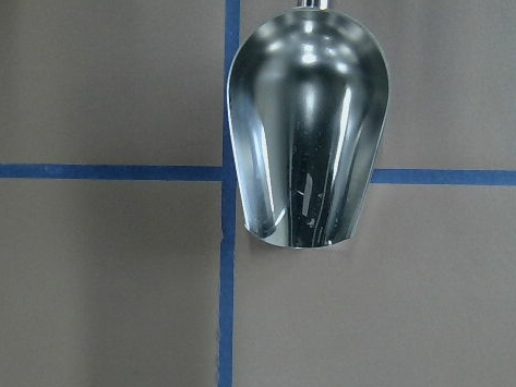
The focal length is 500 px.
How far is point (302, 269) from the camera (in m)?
0.342
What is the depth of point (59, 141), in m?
0.346
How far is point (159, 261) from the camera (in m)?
0.346
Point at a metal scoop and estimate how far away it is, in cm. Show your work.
Pixel: (309, 86)
Opposite edges: (228, 101), (387, 101)
Size in the image = 387 - 228 = 159 px
Physical size ≈ 9.5 cm
Distance = focal length × physical size / size in the image = 500 × 9.5 / 159 = 29.9 cm
